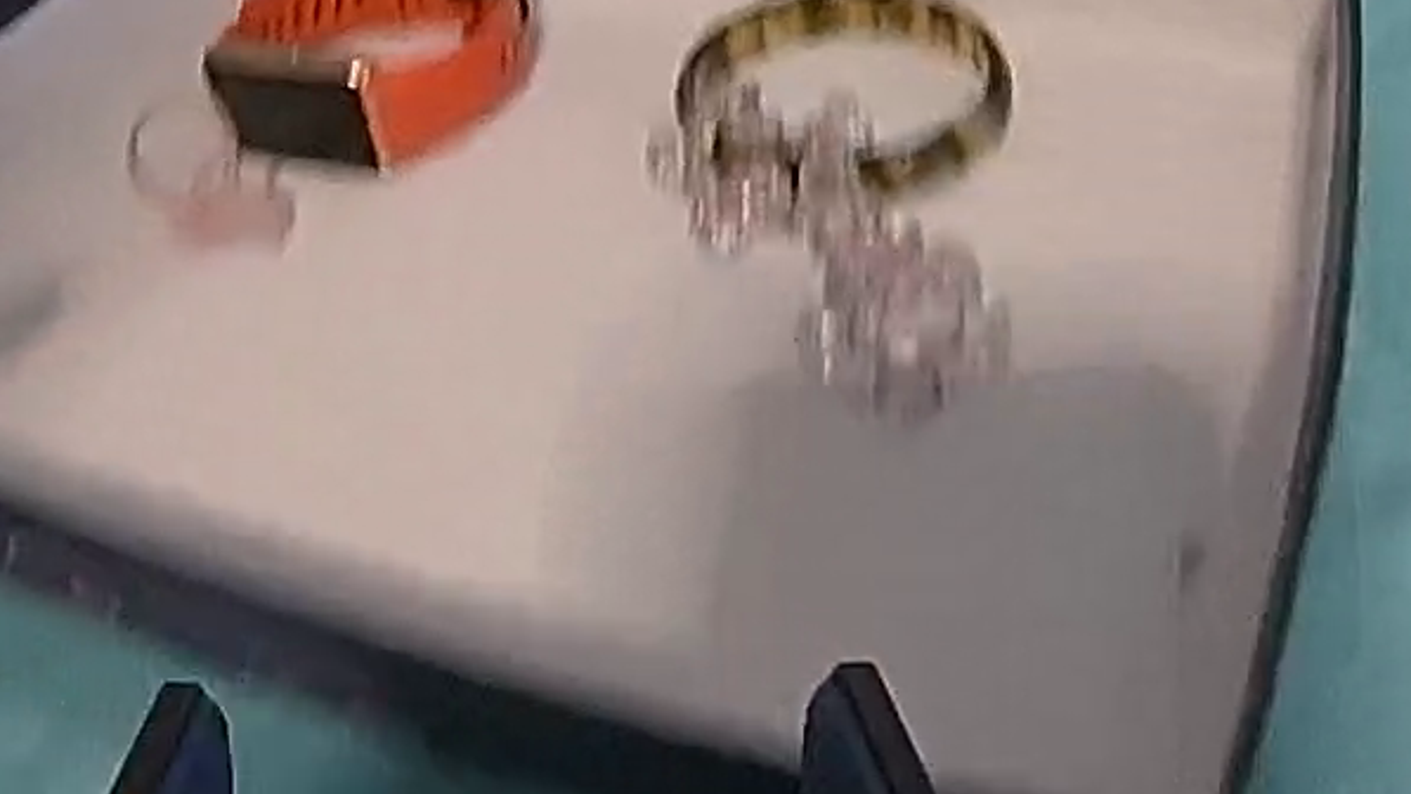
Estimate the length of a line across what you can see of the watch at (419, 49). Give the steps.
True span ≈ 6.4 cm
Endpoints: (219, 103), (530, 20)
Apparent span = √((530 − 219)² + (103 − 20)²) = 322 px
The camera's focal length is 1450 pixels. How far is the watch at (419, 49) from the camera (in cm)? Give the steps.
Distance from the camera = focal length × true span ÷ apparent span = 1450 × 6.4 ÷ 322 = 28.8 cm
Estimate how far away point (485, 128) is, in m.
0.282
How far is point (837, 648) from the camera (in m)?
0.178
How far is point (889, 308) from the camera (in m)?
0.219
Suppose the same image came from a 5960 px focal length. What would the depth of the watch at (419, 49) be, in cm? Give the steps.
Distance from the camera = focal length × true span ÷ apparent span = 5960 × 6.4 ÷ 322 = 118.5 cm
